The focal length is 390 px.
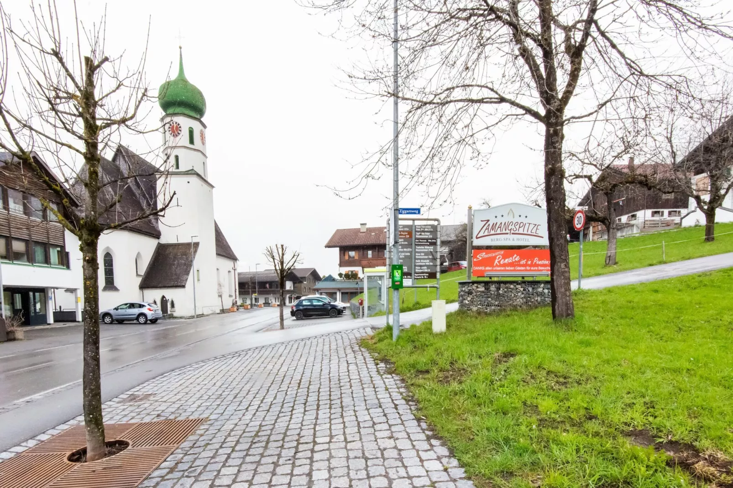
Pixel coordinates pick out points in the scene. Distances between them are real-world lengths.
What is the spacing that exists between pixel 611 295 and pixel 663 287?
157 cm

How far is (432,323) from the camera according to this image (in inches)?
372

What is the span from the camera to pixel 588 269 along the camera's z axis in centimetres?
2147

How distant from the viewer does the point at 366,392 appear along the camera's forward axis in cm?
591

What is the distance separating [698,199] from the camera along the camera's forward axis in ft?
62.7

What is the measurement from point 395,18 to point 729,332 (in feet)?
24.6

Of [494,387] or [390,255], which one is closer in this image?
[494,387]

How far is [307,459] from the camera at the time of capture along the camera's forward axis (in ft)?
12.7

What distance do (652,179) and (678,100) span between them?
14.9 meters

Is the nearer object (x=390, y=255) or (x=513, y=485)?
(x=513, y=485)

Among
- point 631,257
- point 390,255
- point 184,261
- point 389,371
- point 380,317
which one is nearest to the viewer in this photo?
point 389,371

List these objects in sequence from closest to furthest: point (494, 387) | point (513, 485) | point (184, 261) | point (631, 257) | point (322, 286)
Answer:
point (513, 485) < point (494, 387) < point (631, 257) < point (184, 261) < point (322, 286)

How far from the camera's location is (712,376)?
175 inches

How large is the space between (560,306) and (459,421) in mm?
4620

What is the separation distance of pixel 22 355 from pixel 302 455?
14.6 metres

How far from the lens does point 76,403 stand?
7059 millimetres

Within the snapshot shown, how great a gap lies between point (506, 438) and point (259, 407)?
357 centimetres

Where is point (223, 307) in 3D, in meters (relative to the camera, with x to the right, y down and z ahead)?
(-18.63, 8.31, 50.50)

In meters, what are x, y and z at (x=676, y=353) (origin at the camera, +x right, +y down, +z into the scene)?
(4.27, 1.51, 5.33)

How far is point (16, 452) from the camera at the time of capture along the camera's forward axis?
491 centimetres

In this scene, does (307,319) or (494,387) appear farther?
(307,319)

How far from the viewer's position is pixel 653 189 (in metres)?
20.1

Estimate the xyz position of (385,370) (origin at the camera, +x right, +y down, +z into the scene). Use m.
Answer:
(0.36, 2.36, 7.21)
